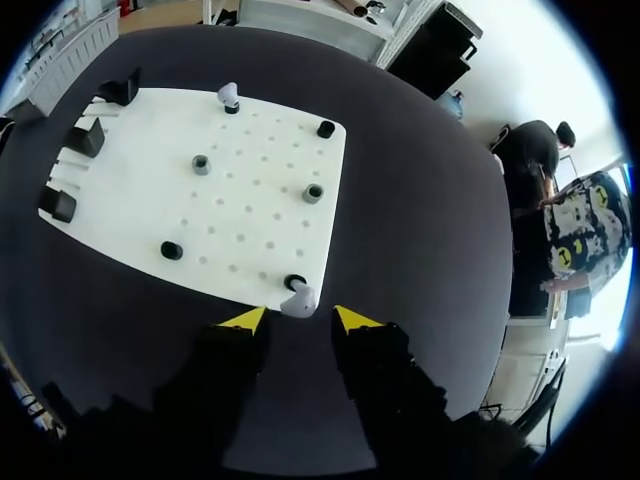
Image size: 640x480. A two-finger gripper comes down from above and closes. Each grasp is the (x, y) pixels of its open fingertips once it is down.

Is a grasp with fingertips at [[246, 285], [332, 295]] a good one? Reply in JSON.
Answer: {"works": true}

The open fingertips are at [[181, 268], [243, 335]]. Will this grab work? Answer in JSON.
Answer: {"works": false, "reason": "misses"}

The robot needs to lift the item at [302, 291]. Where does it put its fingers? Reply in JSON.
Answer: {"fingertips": [[262, 283], [321, 299]]}

